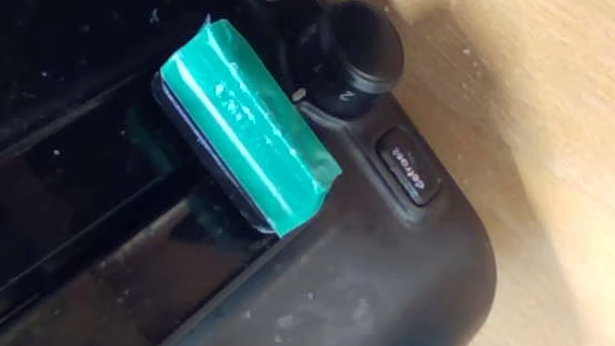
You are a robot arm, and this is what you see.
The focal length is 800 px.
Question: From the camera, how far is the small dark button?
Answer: about 22.3 centimeters

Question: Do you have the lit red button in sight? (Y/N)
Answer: N

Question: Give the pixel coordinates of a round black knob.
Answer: [348, 56]

